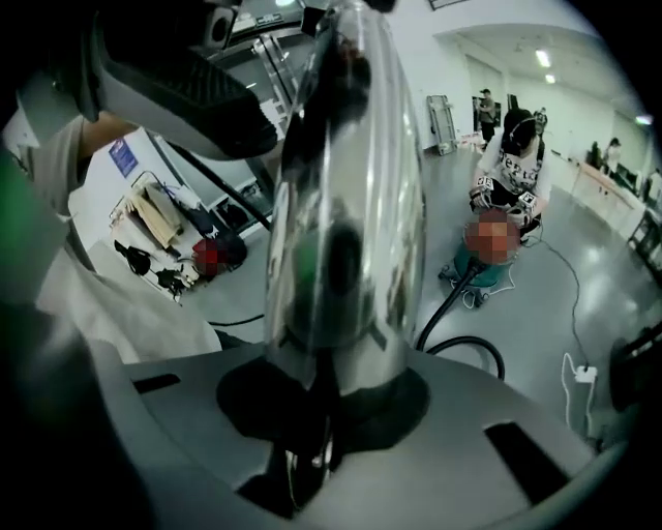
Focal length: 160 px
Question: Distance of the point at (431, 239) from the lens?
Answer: around 1162 millimeters

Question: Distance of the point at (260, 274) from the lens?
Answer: around 1592 millimeters

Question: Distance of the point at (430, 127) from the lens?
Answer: around 2054 millimeters

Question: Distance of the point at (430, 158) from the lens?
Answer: around 2233 millimeters

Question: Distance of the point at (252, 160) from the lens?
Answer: around 1774 millimeters

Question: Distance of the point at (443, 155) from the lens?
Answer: around 2210 millimeters

